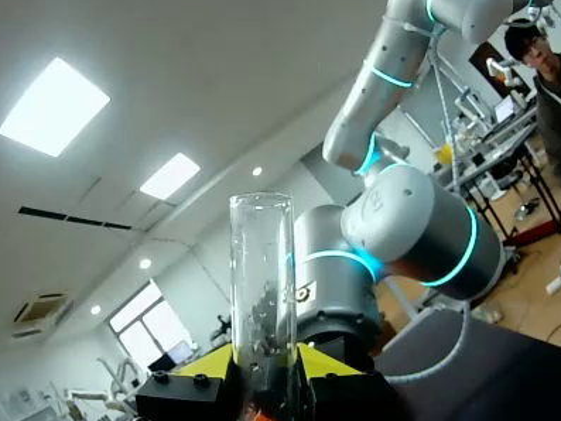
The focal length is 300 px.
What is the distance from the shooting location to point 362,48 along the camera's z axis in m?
3.525

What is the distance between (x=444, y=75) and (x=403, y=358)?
682.2cm

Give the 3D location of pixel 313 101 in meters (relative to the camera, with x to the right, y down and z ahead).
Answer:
(0.468, -1.550, 4.037)

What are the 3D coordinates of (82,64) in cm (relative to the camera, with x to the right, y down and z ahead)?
(-114.6, -90.4, 134.3)

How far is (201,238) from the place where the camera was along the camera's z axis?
214.55 inches

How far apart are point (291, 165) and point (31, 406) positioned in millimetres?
6083

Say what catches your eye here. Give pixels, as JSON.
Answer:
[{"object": "clear glass test tube", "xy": [259, 305]}]

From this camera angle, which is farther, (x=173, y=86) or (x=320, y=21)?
(x=320, y=21)

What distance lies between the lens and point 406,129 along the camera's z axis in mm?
5611

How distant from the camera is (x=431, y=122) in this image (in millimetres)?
5475

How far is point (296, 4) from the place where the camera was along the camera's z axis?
2.135m

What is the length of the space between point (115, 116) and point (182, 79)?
0.598 meters

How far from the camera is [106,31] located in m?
1.291

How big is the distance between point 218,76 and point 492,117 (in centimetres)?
428.6

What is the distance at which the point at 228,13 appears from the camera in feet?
5.921

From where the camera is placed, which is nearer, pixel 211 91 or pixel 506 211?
pixel 211 91

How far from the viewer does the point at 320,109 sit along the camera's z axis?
4256 millimetres

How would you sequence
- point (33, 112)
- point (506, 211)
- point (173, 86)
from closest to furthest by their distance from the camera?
1. point (33, 112)
2. point (173, 86)
3. point (506, 211)
